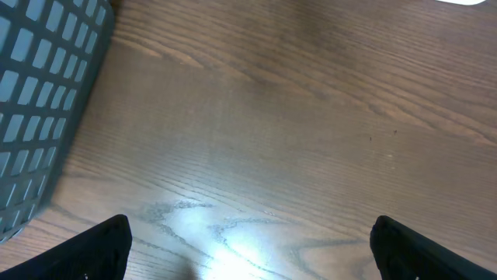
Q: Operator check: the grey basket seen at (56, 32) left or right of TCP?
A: left
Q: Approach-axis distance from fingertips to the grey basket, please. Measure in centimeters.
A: 18.7
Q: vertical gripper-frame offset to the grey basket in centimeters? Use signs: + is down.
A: -6.0
